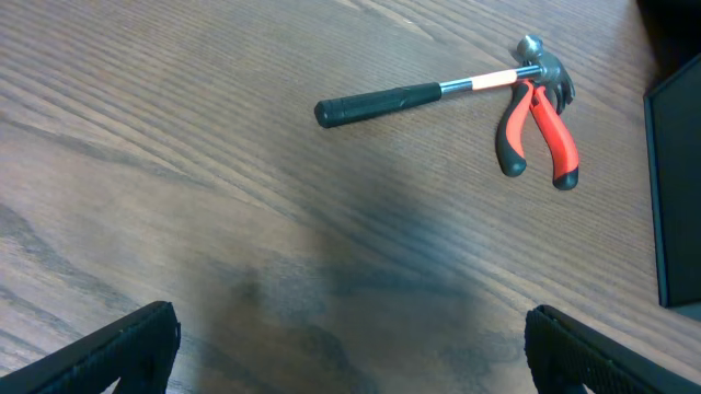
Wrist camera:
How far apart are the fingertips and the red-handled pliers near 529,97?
8.6 inches

